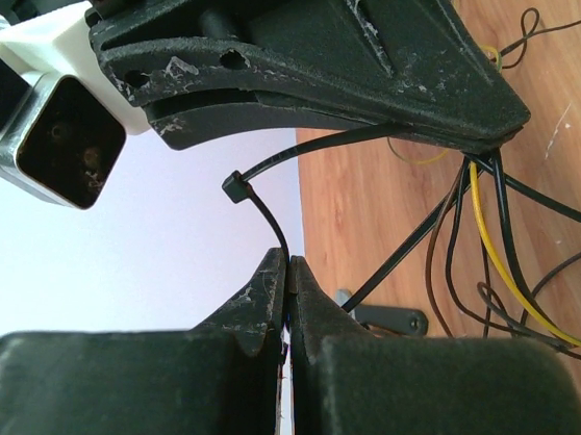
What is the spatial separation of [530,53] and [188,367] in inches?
11.86

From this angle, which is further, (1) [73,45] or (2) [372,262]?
(2) [372,262]

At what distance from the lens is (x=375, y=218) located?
0.45 metres

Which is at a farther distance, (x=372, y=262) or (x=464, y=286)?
(x=372, y=262)

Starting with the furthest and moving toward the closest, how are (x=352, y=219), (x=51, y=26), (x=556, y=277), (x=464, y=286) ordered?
1. (x=352, y=219)
2. (x=464, y=286)
3. (x=556, y=277)
4. (x=51, y=26)

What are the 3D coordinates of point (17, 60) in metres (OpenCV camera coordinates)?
(-0.098, -0.056, 0.142)

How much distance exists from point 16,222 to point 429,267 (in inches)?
23.31

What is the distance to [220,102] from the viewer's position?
0.463ft

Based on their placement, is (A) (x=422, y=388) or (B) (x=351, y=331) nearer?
(A) (x=422, y=388)

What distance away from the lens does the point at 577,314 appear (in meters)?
0.22

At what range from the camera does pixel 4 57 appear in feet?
0.46

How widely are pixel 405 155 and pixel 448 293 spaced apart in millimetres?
142

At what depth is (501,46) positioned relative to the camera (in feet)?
0.92

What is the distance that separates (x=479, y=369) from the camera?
0.105 feet

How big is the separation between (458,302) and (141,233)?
49.9cm

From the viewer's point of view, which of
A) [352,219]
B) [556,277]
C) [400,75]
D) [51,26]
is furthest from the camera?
[352,219]

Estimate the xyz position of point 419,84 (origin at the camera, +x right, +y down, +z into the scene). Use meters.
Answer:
(0.036, -0.037, 0.112)

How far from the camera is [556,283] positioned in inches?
9.15

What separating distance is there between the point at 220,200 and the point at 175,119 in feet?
1.85

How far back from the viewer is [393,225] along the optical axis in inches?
16.28

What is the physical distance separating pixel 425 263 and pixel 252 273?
361 millimetres

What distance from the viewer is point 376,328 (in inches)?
16.63

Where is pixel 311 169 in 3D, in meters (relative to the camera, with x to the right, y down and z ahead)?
(0.035, -0.080, 0.674)
